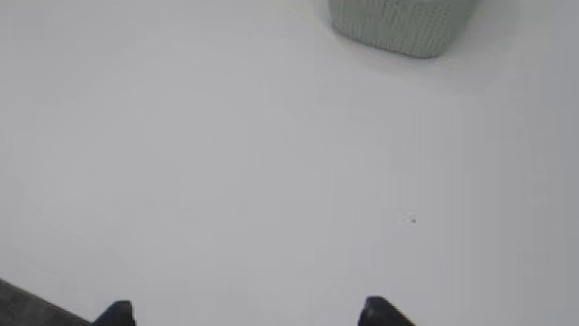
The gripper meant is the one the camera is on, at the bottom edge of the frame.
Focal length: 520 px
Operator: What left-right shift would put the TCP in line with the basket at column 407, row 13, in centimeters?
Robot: 15.3 right
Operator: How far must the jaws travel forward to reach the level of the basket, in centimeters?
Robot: 39.0
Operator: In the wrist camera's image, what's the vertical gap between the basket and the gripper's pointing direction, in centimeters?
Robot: 3.7 up
